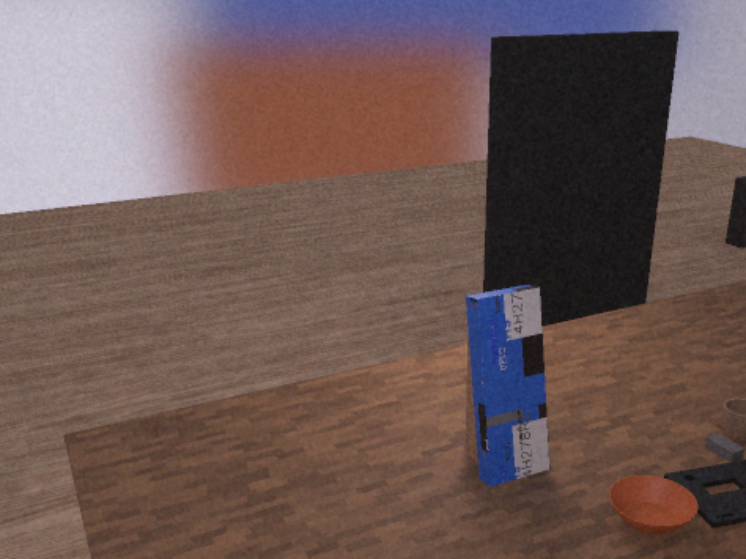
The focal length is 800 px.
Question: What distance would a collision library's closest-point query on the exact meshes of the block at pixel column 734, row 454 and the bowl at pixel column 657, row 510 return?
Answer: 14.0 cm.

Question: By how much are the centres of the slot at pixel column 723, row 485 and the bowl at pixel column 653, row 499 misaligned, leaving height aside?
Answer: 12.5 cm.

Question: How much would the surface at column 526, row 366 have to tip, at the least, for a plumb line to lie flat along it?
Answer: 11°.

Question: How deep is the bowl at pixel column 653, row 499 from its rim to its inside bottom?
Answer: 2.7 cm.

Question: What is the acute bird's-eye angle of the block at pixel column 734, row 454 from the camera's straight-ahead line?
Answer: 26°.

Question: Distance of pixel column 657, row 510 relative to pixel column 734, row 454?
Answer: 17.7 cm.

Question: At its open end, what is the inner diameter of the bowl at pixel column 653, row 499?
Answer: 10.2 cm.

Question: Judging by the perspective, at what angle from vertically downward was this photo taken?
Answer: 70°.

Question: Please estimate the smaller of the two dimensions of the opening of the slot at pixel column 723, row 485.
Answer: 2.5 cm.

